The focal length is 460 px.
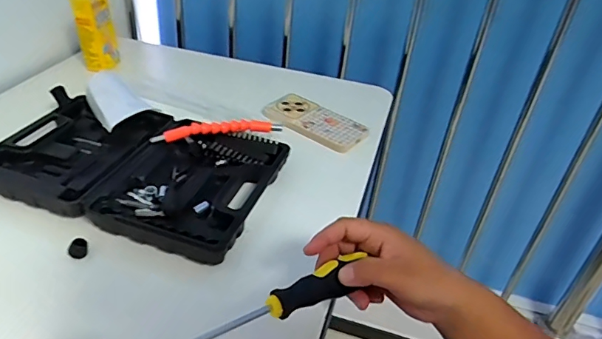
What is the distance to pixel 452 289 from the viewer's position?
0.371 m

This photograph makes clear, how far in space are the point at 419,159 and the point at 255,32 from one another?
2.468ft

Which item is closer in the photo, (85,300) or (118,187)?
(85,300)

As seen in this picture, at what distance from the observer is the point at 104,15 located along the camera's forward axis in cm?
78.4

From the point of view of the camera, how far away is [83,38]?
2.545ft

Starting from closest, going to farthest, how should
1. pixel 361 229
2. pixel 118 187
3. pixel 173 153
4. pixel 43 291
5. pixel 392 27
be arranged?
pixel 361 229 → pixel 43 291 → pixel 118 187 → pixel 173 153 → pixel 392 27

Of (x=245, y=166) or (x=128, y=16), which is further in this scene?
(x=128, y=16)

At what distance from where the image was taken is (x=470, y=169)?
1.515 m

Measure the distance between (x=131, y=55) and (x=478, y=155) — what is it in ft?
3.597

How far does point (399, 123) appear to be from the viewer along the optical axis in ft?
4.467

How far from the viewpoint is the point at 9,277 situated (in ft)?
1.445

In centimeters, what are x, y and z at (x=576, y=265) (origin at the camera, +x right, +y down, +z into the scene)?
(69.5, 24.1, 118.3)

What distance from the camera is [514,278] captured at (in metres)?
1.239

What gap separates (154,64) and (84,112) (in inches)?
14.92

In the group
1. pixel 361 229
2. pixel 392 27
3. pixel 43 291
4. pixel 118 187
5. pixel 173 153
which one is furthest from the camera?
pixel 392 27

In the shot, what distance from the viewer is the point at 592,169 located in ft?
3.331

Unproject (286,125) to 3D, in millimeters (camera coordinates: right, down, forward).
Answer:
(-23, -67, 691)

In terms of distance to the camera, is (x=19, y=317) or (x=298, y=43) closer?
(x=19, y=317)

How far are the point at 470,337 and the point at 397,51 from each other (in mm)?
727

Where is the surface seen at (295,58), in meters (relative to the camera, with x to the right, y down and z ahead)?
(-0.013, -0.243, 0.993)

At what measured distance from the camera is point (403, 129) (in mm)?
1378

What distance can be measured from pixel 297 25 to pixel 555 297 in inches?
38.27

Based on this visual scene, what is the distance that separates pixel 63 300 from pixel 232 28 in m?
0.704
